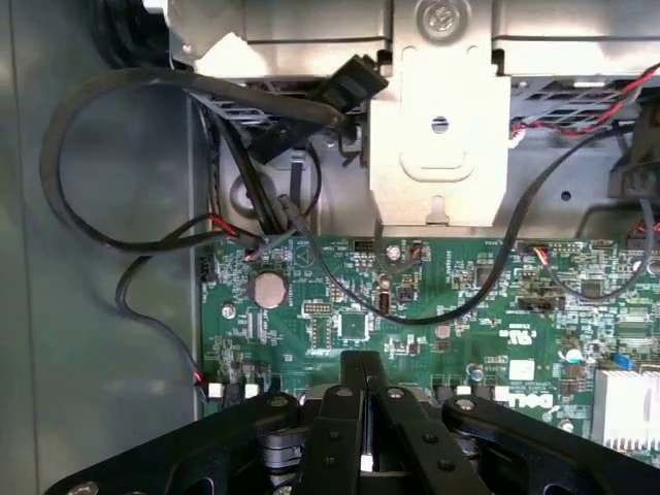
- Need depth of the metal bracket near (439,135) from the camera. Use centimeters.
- About 14.4 cm.
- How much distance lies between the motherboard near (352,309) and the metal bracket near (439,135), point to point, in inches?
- ~4.8 in
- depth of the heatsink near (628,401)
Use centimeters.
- 22.1 cm, roughly.
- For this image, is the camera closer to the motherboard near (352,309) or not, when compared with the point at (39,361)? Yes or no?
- no
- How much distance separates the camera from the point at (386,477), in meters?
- Close to 0.079 m.
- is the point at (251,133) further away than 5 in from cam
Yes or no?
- yes
